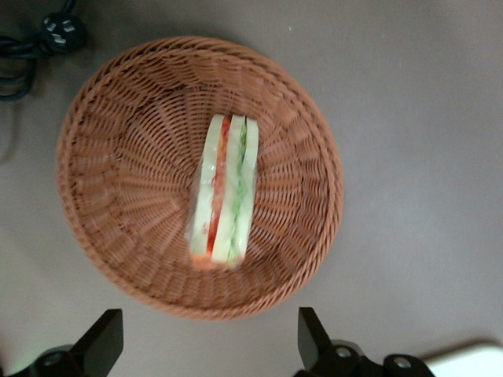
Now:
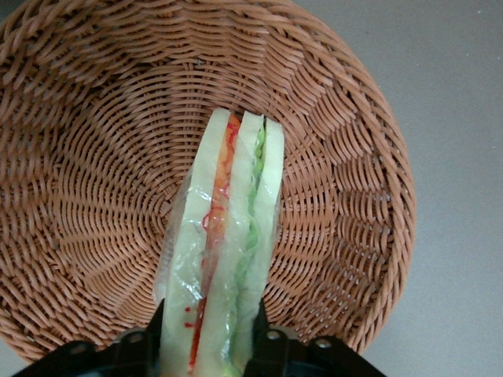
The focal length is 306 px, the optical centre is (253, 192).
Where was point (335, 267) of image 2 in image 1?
[303, 213]
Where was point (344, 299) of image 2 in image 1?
[308, 232]
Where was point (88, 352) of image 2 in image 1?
on the gripper
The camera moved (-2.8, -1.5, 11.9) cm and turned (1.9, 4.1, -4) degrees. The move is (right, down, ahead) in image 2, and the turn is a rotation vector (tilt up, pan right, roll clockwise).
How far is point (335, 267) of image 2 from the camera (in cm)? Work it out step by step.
Match in image 1: (303, 213)
Lens distortion: small
Without the rotation = (303, 213) rotated by (-1.9, -4.1, 4) degrees = (279, 226)
Disparity in x = 279 − 335 = -56 px
Pixels from centre = 279 − 253 = 26 px
Depth = (focal length × move right − pixels from centre × move ahead) / disparity = (306 × (-2.8) − 26 × 11.9) / (-56) = (-856.8 − 309.4) / (-56) = -1166.2 / (-56) = 20.8 cm
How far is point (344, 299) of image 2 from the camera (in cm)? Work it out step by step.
Match in image 1: (308, 232)
Lens distortion: small
Without the rotation = (308, 232) rotated by (-1.9, -4.1, 4) degrees = (283, 245)
Disparity in x = 283 − 344 = -61 px
Pixels from centre = 283 − 253 = 30 px
Depth = (focal length × move right − pixels from centre × move ahead) / disparity = (306 × (-2.8) − 30 × 11.9) / (-61) = (-856.8 − 357) / (-61) = -1213.8 / (-61) = 19.9 cm
